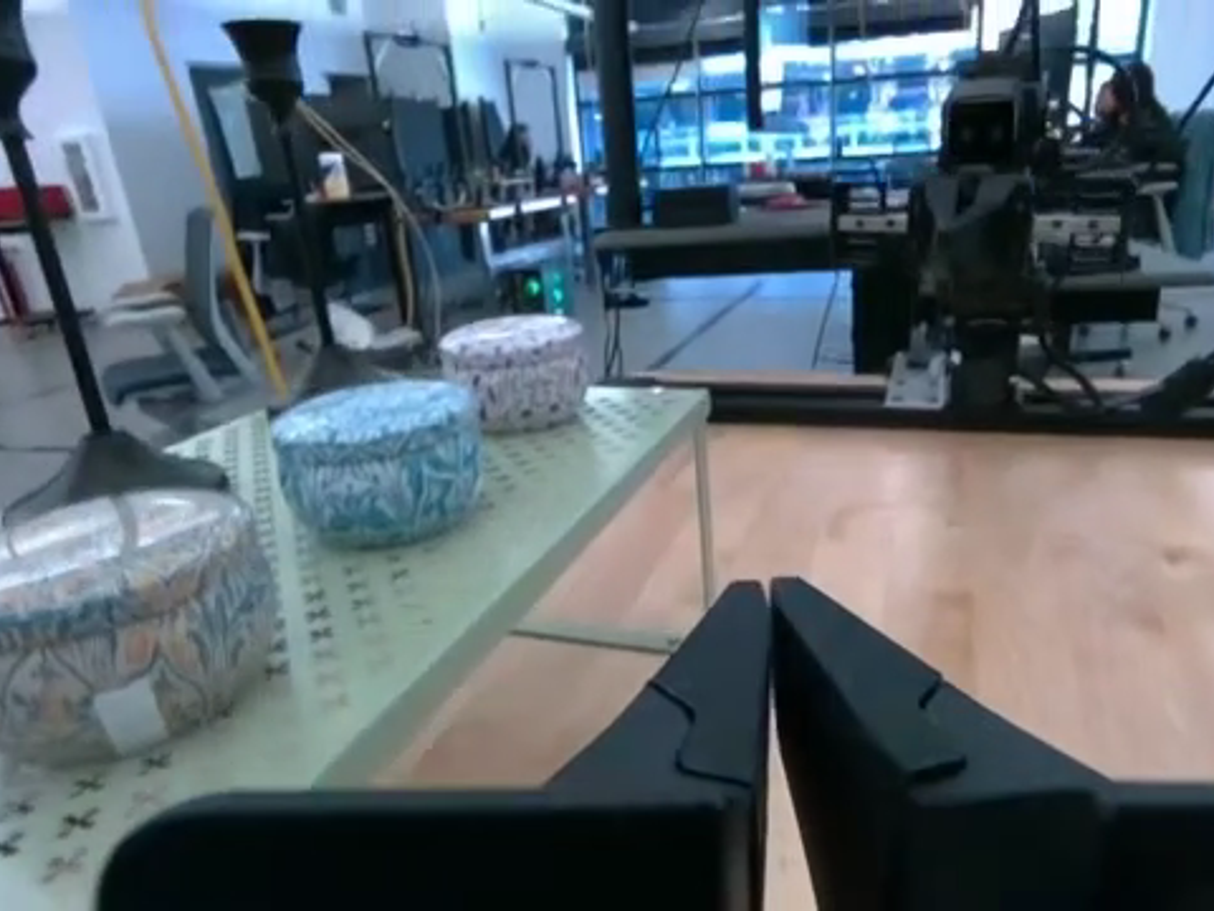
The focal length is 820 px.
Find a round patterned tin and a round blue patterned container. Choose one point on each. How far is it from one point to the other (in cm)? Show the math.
Round patterned tin: pixel (514, 355), depth ~ 32.6 cm
Round blue patterned container: pixel (380, 451), depth ~ 23.1 cm
Difference in the image plane ~ 4.4 cm
Depth difference = 32.6 - 23.1 = 9.5 cm
Total distance = sqrt(difference in the image plane**2 + depth difference**2) = sqrt(4.4**2 + 9.5**2) = 10.5 cm
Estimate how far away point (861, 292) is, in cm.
103.8
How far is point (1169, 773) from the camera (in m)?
0.322
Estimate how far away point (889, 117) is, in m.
3.310
